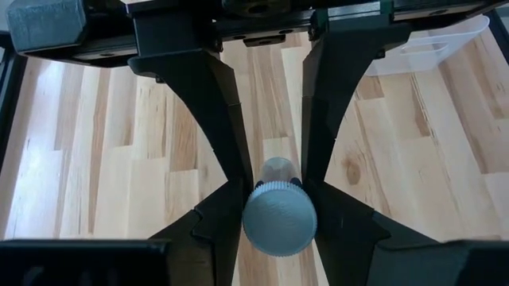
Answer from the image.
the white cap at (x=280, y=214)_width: 2.6 cm
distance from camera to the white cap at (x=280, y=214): 8.9 cm
